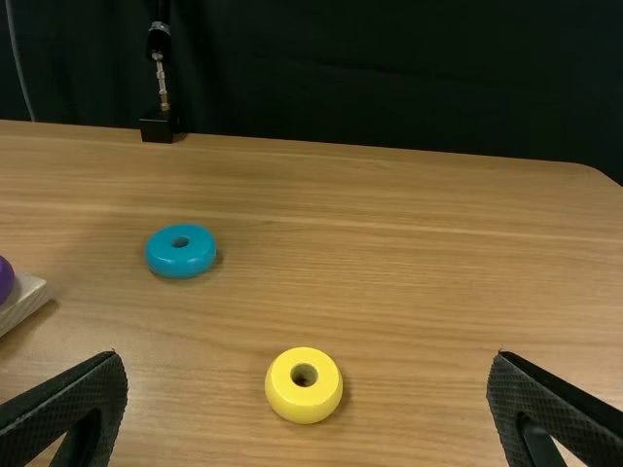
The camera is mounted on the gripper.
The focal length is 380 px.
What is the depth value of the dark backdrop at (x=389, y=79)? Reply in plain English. The dark backdrop at (x=389, y=79) appears at a camera distance of 64.8 cm.
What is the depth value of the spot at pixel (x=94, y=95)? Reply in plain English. The spot at pixel (x=94, y=95) appears at a camera distance of 69.1 cm.
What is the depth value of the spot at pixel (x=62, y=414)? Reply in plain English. The spot at pixel (x=62, y=414) appears at a camera distance of 7.2 cm.
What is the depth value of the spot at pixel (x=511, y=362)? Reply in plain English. The spot at pixel (x=511, y=362) appears at a camera distance of 8.5 cm.
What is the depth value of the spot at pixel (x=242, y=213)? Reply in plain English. The spot at pixel (x=242, y=213) appears at a camera distance of 42.2 cm.
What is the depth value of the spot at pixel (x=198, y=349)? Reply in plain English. The spot at pixel (x=198, y=349) appears at a camera distance of 27.2 cm.
